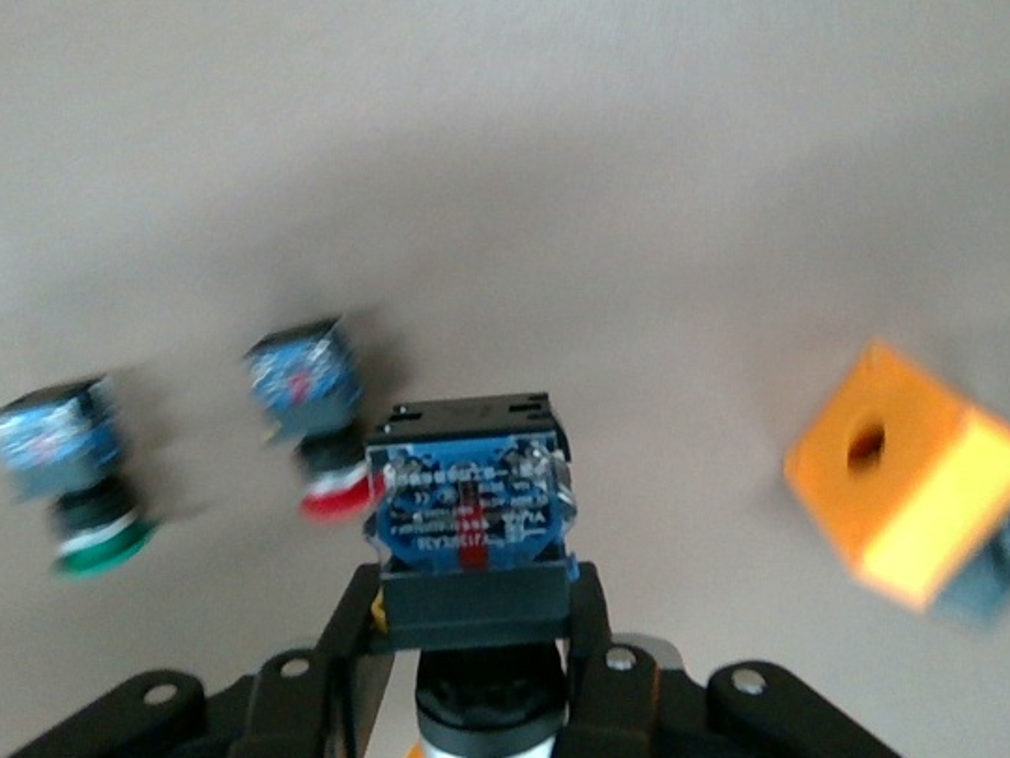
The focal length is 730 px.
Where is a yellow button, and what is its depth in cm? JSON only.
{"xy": [906, 472], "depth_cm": 26.6}
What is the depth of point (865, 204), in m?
0.295
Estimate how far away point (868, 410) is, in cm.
30.1
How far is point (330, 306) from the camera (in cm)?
30.4
